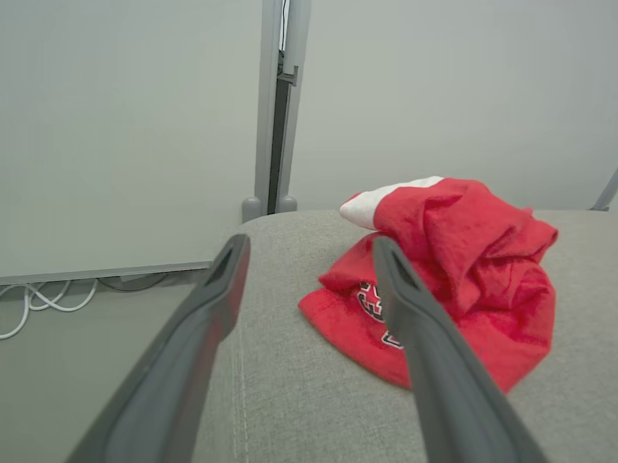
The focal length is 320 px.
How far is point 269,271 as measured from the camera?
309 millimetres

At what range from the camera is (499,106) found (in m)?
0.72

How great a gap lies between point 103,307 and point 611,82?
1354 millimetres

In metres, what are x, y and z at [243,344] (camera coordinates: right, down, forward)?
(-0.052, 0.088, 0.246)

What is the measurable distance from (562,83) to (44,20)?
103.6 centimetres

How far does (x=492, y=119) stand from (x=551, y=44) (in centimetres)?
19.2

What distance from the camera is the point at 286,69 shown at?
566 mm

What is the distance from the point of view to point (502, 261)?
0.712ft

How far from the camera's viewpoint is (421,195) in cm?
21.5

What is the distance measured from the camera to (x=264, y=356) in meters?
0.23

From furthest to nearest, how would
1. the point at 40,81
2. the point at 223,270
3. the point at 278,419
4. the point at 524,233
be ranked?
1. the point at 40,81
2. the point at 524,233
3. the point at 278,419
4. the point at 223,270

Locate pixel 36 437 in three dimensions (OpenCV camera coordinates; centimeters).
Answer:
(-41.4, 31.4, 46.0)

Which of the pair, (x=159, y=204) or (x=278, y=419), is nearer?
(x=278, y=419)

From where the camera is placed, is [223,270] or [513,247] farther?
[513,247]

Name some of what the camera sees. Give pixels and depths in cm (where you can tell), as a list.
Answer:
- white cable (33, 302)
- seat (613, 360): 22.9 cm

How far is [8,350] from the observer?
0.57 meters

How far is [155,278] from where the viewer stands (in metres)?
0.77

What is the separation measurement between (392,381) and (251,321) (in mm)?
120
